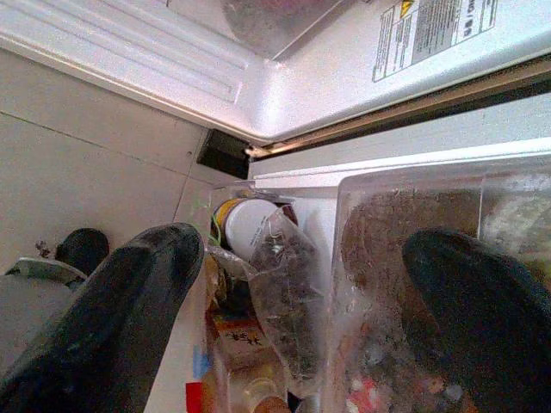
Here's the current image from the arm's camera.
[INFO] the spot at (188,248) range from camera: 3.7 inches
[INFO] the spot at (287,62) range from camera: 16.4 inches
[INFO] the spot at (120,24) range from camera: 17.3 inches
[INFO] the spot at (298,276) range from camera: 14.9 inches
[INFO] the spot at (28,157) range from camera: 20.9 inches
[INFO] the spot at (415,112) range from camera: 8.9 inches
